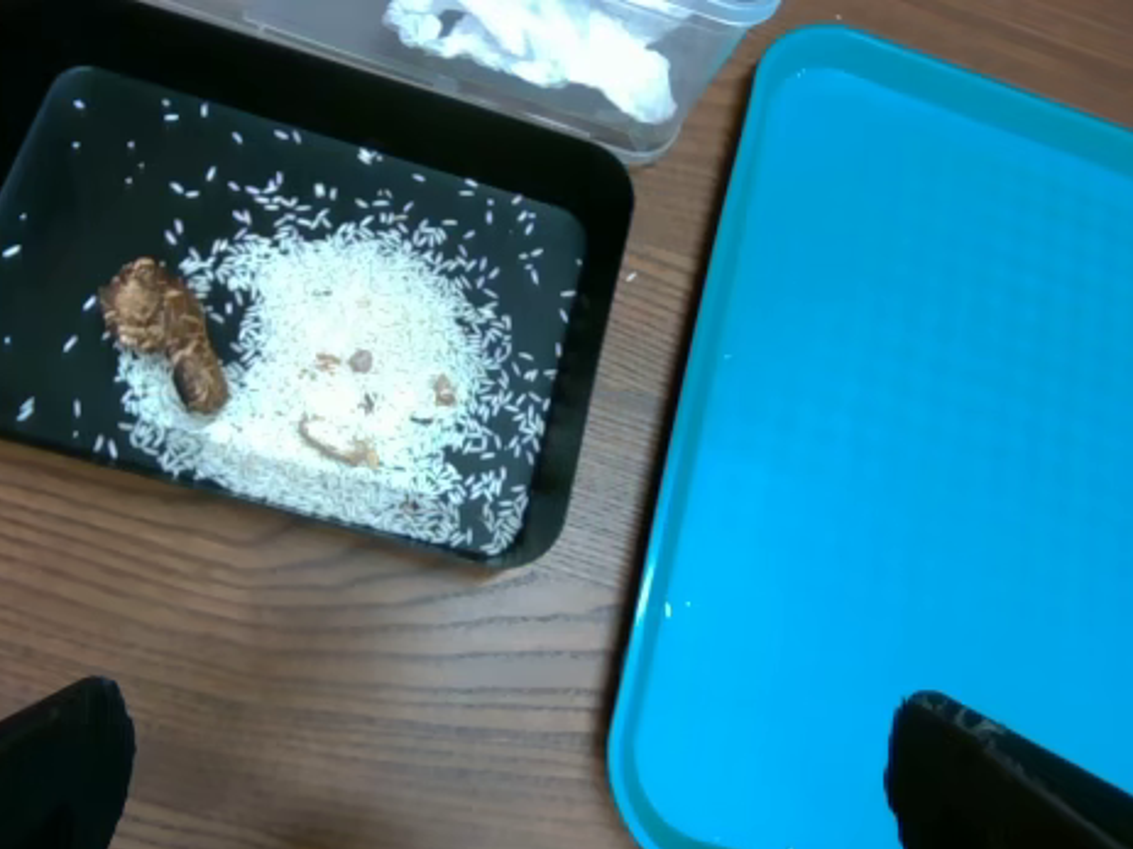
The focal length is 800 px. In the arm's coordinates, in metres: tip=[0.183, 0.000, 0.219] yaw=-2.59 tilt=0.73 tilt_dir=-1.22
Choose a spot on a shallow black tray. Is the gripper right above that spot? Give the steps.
Shallow black tray: at (40, 40)
Spot straight below the gripper: (406, 672)
Offset right in the picture ≈ -0.164 m
Offset up in the picture ≈ 0.254 m
Picture right, in the arm's axes = (cos(yaw), sin(yaw)) = (cos(-2.59), sin(-2.59)) = (-0.852, -0.524)
Picture up, in the arm's axes = (-sin(yaw), cos(yaw)) = (0.524, -0.852)
Move = offset right × picture right + offset up × picture up = -0.164 × (-0.852, -0.524) + 0.254 × (0.524, -0.852) = (0.273, -0.130) m
New position = tip + move = (0.183, 0.000) + (0.273, -0.130) = (0.456, -0.130) m
Length of the move = √(0.273² + (-0.130)²) = 0.302 m
Lined up (within 0.02 m)? 0.302 ≥ 0.02, so no
